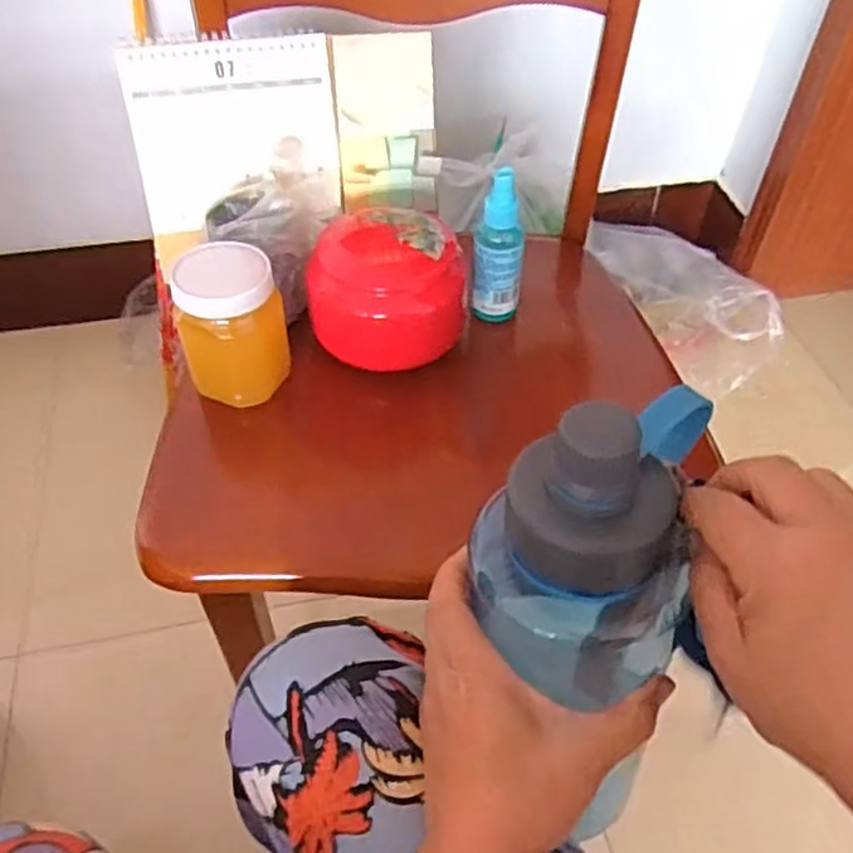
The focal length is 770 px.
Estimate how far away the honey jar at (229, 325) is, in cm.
56.9
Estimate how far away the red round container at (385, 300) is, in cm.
62.5
